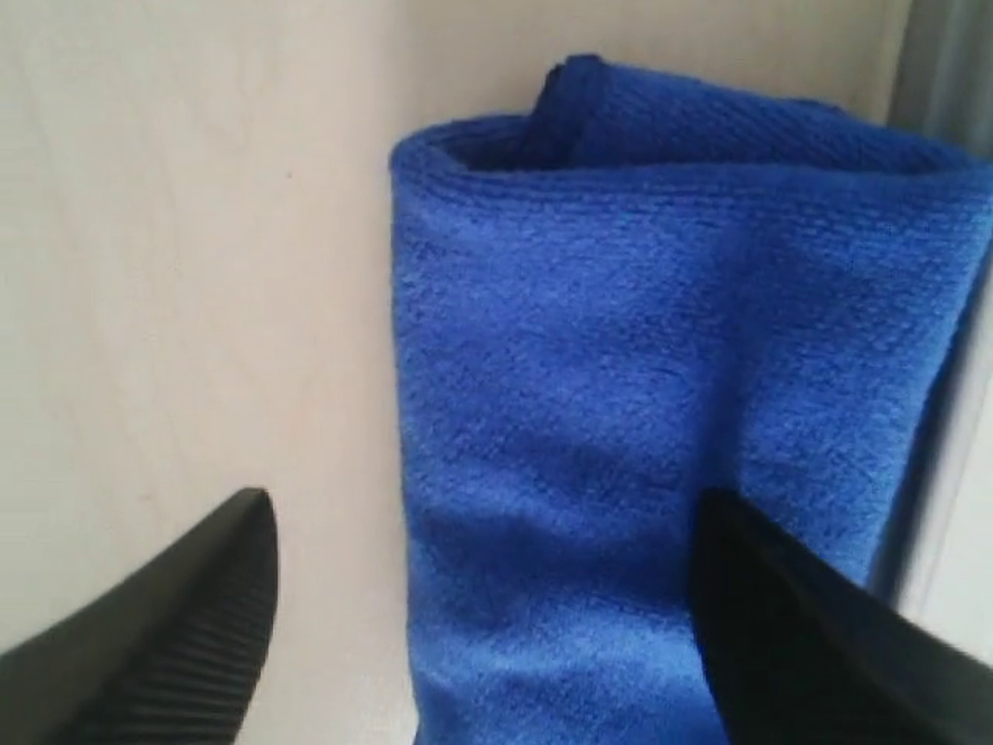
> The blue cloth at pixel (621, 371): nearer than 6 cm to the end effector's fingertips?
yes
